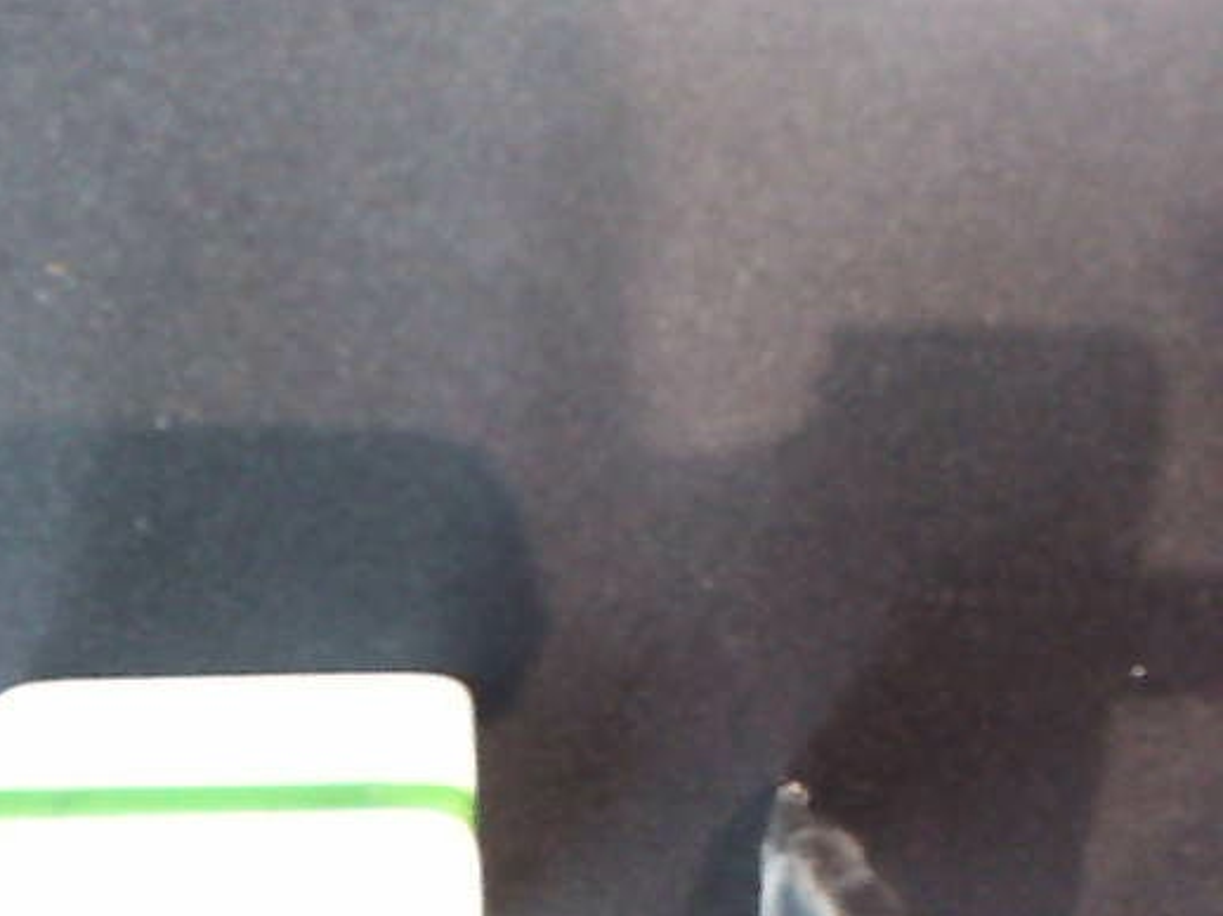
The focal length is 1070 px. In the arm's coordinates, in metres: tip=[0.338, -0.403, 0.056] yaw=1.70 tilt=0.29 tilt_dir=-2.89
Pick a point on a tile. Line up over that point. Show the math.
Tile: pixel (185, 834)
Where the gripper would land: (397, 773)
Gap right in the image: about -0.011 m
Gap up in the image: about 0.014 m (measured in the arm's xy plane; from this camera angle, the point appears below the landing spot)
Image right, in the arm's axes = (cos(yaw), sin(yaw)) = (cos(1.70), sin(1.70)) = (-0.129, 0.992)
Image up, in the arm's axes = (-sin(yaw), cos(yaw)) = (-0.992, -0.129)
Move = gap right * image right + gap up * image up = -0.011 * (-0.129, 0.992) + 0.014 * (-0.992, -0.129) = (-0.012, -0.013) m
New position = tip + move = (0.338, -0.403) + (-0.012, -0.013) = (0.326, -0.416) m
Distance to move = sqrt((-0.012)^2 + (-0.013)^2) = 0.018 m
Already lined up (within 0.02 m)? 0.018 < 0.02, so yes
